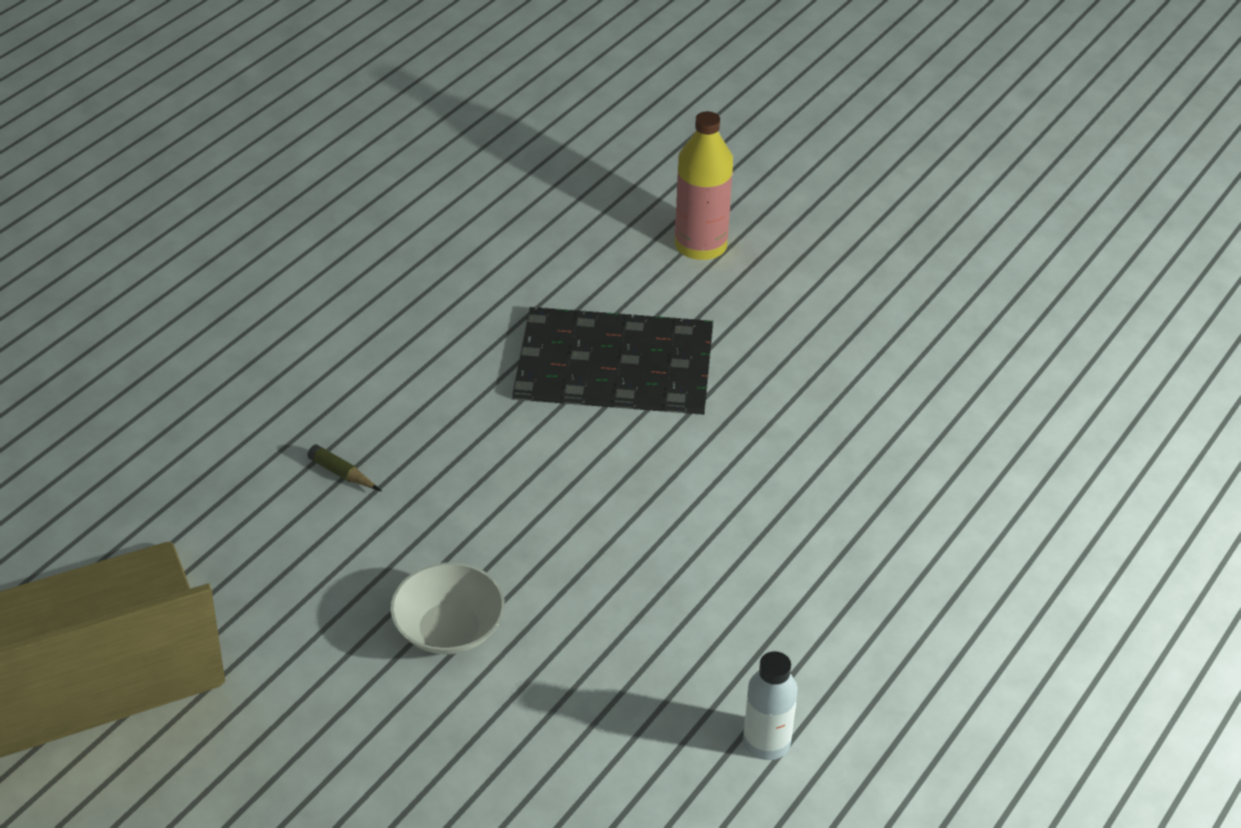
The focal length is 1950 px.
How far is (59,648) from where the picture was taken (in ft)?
5.833

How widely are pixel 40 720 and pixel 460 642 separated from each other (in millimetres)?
418

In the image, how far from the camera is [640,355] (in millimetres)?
2309

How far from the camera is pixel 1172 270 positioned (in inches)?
96.58

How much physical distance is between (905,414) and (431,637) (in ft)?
2.054

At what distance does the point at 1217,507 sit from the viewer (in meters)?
2.161

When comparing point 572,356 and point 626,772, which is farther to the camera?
point 572,356

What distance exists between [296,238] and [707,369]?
571 mm

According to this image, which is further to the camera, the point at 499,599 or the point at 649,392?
the point at 649,392

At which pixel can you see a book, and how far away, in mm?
(615, 361), 2301 mm

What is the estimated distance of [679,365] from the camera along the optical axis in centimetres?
229.8

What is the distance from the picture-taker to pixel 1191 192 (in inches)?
101.17

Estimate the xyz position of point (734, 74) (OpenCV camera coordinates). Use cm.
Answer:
(16.1, -48.0, 275.0)

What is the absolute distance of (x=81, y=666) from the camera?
1.820m

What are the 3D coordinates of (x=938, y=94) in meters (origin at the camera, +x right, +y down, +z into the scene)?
(0.444, -0.447, 2.721)

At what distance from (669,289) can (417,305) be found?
0.312 m

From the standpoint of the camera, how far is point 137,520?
212.3 centimetres

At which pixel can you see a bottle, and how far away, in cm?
[704, 191], 237.9 cm

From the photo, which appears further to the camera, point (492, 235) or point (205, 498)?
point (492, 235)
